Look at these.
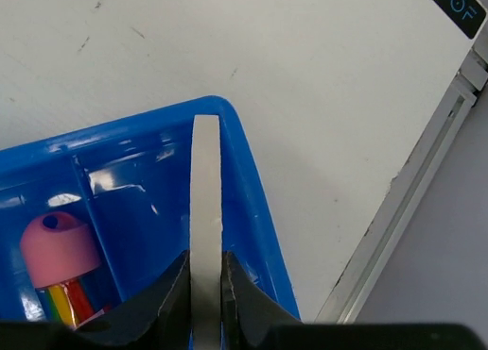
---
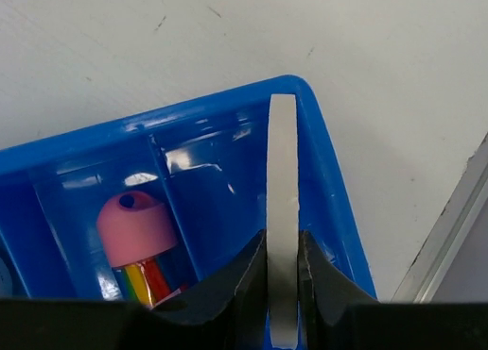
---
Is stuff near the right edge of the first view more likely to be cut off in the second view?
yes
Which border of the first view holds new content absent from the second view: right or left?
right
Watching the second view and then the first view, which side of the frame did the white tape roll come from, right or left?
right
